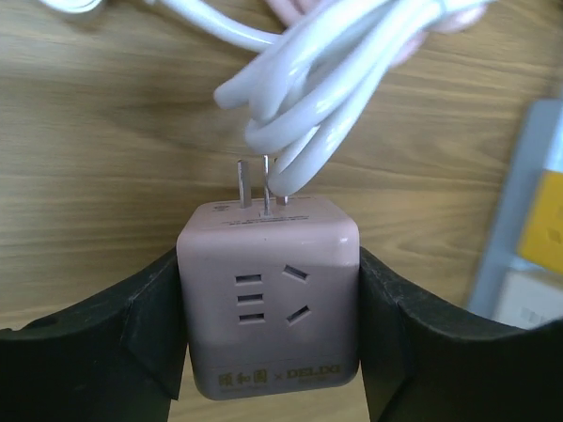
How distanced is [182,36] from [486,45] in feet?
0.569

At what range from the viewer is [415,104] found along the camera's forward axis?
20.1 cm

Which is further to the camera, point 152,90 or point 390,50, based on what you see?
point 152,90

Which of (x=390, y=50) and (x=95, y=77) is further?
(x=95, y=77)

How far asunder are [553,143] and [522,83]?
0.044 meters

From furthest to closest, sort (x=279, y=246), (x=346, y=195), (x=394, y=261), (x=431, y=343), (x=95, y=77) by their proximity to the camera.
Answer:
1. (x=394, y=261)
2. (x=346, y=195)
3. (x=95, y=77)
4. (x=279, y=246)
5. (x=431, y=343)

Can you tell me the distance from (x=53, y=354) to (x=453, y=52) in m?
0.224

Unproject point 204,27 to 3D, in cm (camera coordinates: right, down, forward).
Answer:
(-2.9, -7.0, 14.0)

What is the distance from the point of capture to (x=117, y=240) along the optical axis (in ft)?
0.509

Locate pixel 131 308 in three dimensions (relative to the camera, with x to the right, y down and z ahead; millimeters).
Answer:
(-35, 23, 86)

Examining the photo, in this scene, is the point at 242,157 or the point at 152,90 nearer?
the point at 152,90

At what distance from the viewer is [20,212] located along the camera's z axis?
137 mm

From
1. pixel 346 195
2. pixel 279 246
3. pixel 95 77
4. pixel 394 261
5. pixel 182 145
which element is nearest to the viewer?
pixel 279 246

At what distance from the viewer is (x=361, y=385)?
0.256 m

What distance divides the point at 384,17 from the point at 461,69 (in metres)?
0.123

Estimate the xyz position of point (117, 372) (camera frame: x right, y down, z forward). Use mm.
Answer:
(-35, 34, 77)

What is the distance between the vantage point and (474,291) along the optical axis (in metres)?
0.269

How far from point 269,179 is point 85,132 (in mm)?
72

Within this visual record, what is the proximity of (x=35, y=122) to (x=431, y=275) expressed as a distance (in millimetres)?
239

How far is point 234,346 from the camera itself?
113 mm

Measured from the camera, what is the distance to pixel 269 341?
0.374ft

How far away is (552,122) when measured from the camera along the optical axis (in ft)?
0.734

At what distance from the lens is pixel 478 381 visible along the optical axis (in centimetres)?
5.2
